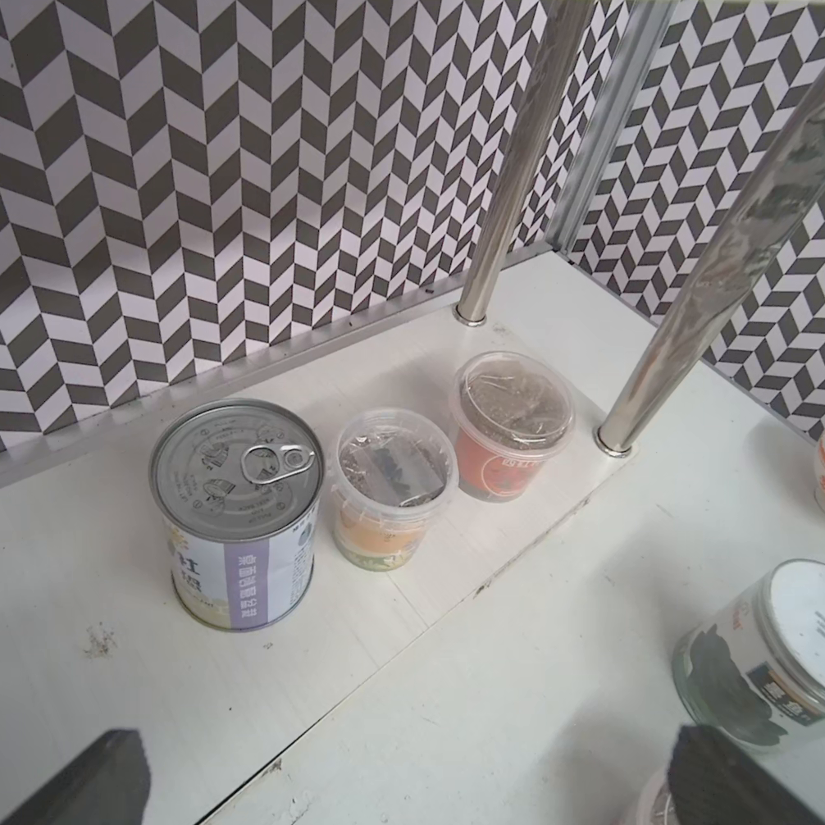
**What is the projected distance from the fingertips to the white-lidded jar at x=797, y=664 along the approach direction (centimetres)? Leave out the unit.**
15.0

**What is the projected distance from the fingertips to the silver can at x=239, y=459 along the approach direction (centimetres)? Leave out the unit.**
15.0

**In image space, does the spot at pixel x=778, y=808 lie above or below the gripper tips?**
below

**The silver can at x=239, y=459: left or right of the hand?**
left

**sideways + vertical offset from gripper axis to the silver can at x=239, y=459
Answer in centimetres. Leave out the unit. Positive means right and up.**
-6.3, -3.5

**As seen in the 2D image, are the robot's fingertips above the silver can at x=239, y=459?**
no

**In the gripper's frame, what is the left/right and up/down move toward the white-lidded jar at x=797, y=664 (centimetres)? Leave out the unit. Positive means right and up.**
+22.3, -15.3

